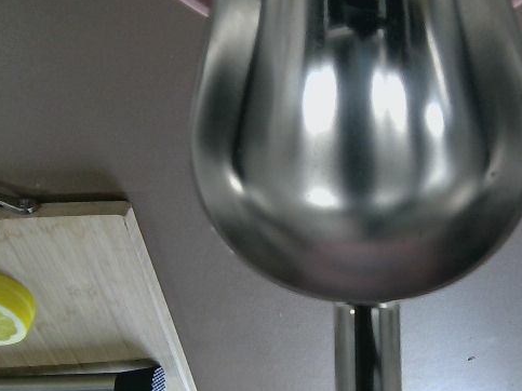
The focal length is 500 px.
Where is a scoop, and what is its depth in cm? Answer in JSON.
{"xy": [367, 121], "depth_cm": 10.0}
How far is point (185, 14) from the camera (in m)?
0.263
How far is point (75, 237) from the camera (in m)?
0.339
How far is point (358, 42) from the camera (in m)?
0.099
